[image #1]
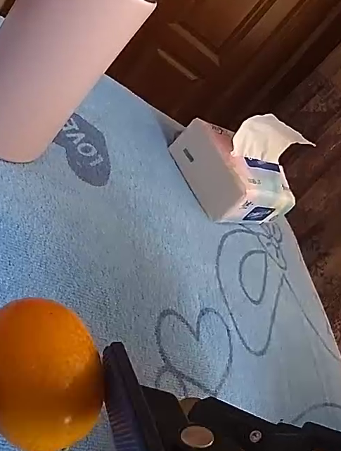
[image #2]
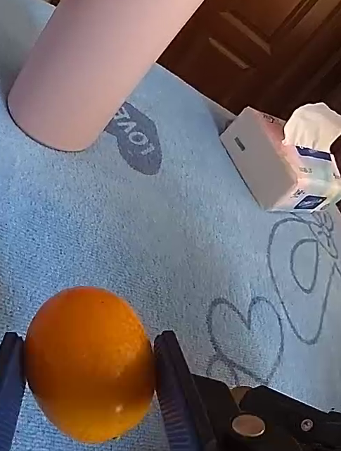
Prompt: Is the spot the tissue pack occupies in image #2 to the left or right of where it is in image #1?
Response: Right

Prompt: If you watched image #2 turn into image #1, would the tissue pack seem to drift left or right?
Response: Left

